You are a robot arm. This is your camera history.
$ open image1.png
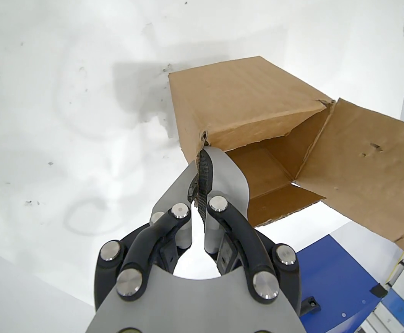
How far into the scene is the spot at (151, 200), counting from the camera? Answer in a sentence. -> It's about 224 millimeters away.
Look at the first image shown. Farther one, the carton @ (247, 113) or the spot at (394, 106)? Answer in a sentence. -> The spot at (394, 106), it's more distant.
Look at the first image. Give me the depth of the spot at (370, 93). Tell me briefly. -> Approximately 233 millimeters.
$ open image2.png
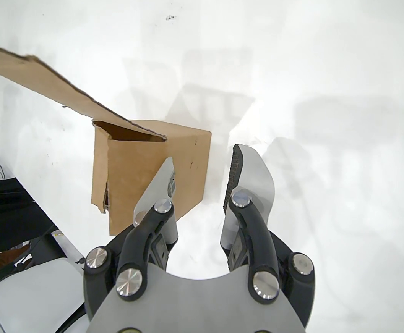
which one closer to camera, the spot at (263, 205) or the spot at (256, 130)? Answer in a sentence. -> The spot at (263, 205) sits closer.
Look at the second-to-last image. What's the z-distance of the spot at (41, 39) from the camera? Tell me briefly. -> 125 millimeters or so.
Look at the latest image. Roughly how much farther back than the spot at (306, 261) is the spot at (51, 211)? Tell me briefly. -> Estimated 337 millimeters.
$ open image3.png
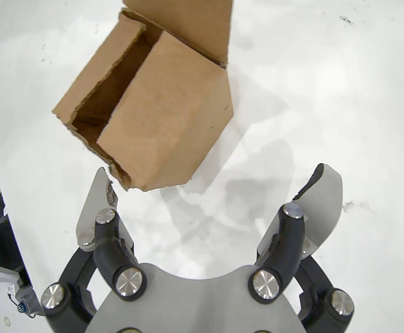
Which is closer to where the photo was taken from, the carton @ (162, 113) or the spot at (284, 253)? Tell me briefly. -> Going with the spot at (284, 253).
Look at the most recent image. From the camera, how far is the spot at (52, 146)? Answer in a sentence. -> The camera is 220 millimeters from the spot at (52, 146).
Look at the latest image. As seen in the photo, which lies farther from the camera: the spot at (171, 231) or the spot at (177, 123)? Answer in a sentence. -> The spot at (171, 231), it's more distant.
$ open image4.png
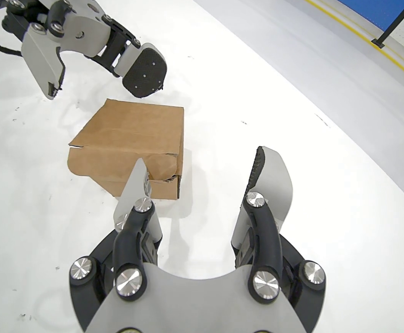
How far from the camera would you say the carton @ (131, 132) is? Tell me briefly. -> Somewhere near 155 millimeters.
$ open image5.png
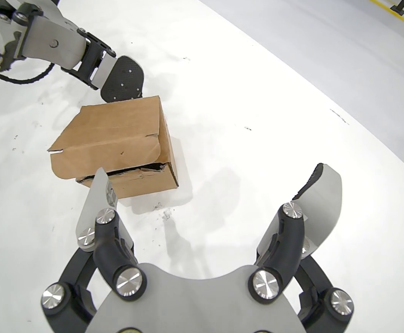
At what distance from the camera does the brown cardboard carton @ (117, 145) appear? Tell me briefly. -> Looks like 142 millimeters.
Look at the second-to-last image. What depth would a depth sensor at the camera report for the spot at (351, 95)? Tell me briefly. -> Approximately 1443 millimeters.
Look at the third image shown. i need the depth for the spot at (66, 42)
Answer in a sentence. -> The depth is 221 millimeters.
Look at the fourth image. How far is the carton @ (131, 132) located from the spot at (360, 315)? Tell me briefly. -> About 330 millimeters, straight-line.
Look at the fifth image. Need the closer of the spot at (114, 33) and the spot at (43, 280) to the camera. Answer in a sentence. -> Pretty sure it's the spot at (43, 280).
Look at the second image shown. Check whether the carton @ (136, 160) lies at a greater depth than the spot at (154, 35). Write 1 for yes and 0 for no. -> 0
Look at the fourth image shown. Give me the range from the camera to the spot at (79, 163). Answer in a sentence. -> The camera is 135 millimeters from the spot at (79, 163).
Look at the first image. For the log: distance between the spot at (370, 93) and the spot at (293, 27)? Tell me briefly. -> Straight line: 161 millimeters.
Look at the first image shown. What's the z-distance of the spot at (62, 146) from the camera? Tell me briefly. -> 168 millimeters from the camera.
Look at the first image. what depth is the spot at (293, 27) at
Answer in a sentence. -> Its depth is about 167 millimeters.
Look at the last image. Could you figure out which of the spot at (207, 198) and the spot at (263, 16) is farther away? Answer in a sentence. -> It would be the spot at (263, 16).
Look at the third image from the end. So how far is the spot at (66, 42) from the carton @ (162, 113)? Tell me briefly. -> roughly 235 millimeters
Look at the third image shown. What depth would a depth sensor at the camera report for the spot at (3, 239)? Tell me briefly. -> About 548 millimeters from the camera.
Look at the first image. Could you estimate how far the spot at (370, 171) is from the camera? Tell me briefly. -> Approximately 98 millimeters.
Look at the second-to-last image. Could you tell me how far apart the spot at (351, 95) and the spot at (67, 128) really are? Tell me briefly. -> 1938 millimeters or so.
